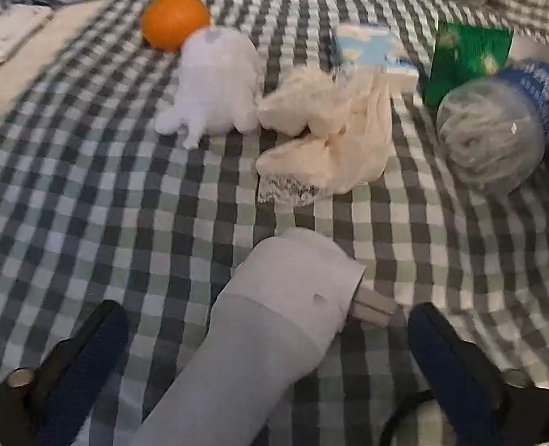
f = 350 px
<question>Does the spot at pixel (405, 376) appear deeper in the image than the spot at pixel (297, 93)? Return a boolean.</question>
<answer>False</answer>
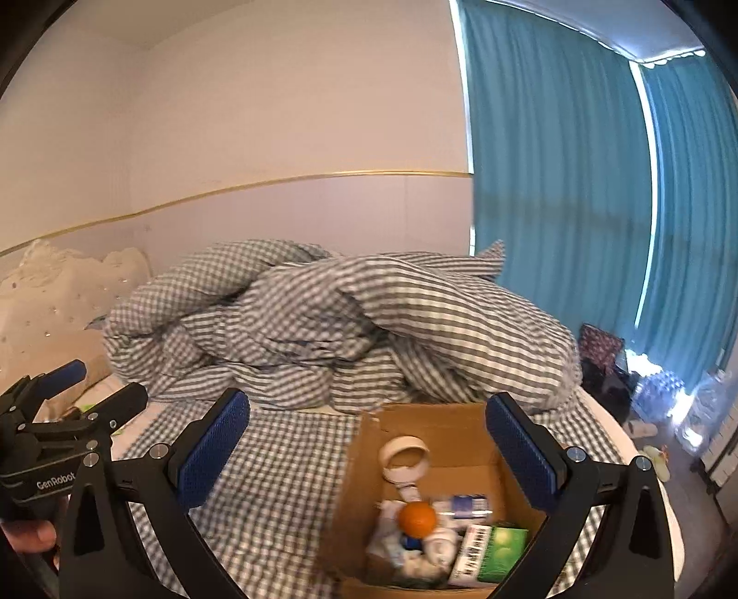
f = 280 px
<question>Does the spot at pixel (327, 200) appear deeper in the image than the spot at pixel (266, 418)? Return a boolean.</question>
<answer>True</answer>
